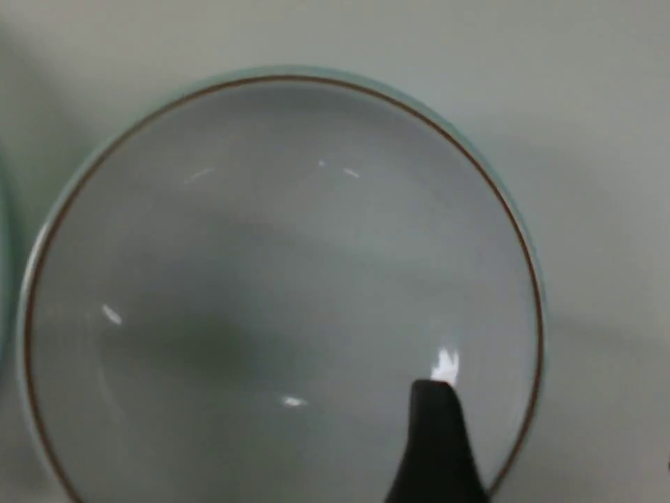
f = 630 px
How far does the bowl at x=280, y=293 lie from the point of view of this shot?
19.4 centimetres
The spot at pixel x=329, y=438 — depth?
19.6 centimetres
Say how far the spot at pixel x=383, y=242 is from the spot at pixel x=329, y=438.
6.3 centimetres
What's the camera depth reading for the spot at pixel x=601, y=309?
20.4 centimetres
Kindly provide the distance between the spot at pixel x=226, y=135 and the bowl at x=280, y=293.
5.1 centimetres
